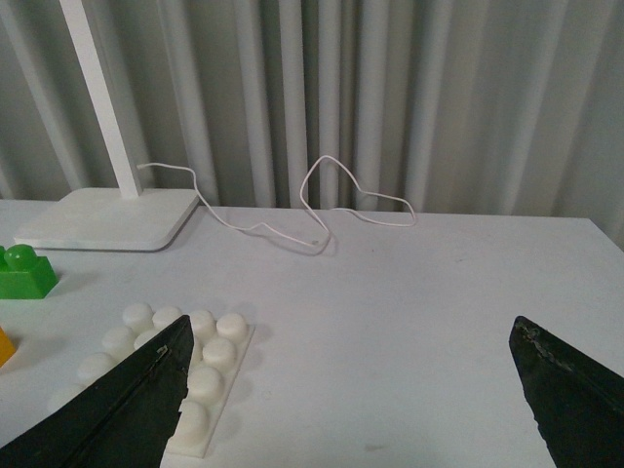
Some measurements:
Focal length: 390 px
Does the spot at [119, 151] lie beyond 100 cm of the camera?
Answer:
no
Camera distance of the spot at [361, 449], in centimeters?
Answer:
approximately 27.3 cm
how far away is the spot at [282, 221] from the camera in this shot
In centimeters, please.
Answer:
approximately 55.1 cm
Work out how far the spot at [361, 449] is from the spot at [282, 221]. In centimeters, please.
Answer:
approximately 33.7 cm
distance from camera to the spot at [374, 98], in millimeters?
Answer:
approximately 511 mm
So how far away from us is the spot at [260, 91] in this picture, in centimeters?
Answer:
approximately 53.3 cm
